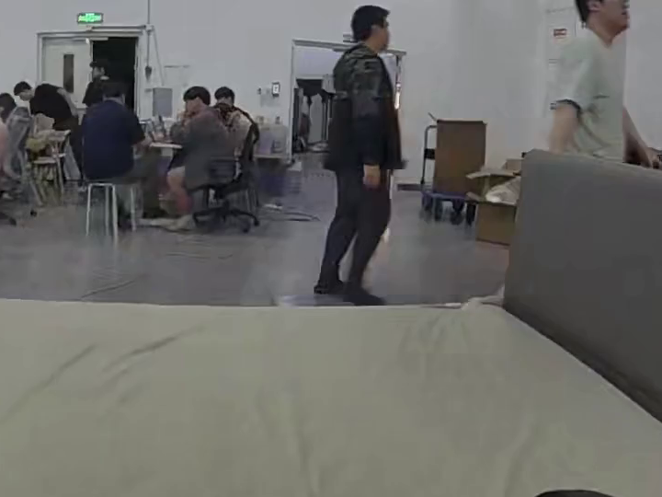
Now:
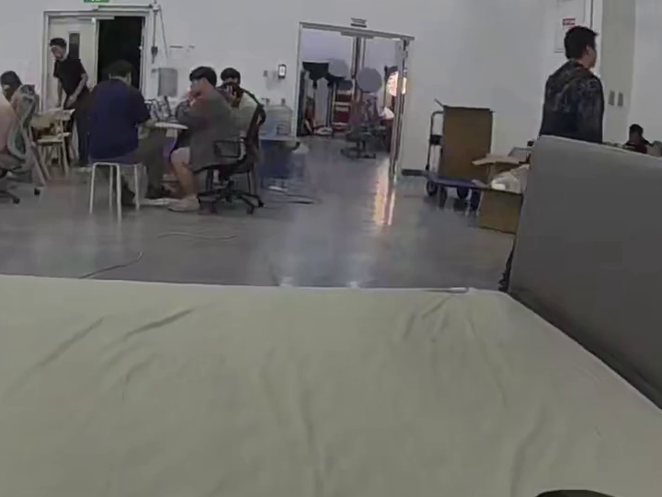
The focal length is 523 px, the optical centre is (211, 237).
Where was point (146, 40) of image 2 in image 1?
[140, 60]
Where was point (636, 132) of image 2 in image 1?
[629, 140]
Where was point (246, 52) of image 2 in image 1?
[240, 71]
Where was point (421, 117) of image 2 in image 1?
[415, 131]
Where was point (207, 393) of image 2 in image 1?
[203, 413]
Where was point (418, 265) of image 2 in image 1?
[415, 280]
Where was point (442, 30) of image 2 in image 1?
[435, 44]
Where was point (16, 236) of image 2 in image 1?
[13, 257]
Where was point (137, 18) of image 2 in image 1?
[130, 39]
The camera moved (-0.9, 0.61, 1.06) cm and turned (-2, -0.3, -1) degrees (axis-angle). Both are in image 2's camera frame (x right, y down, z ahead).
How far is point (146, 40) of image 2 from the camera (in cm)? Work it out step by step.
In image 1: (140, 60)
Lens distortion: too large to triangulate
Depth by eye ≈ 683.9 cm
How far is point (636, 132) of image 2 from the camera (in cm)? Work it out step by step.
In image 1: (629, 140)
Lens distortion: too large to triangulate
Depth by eye ≈ 492.4 cm
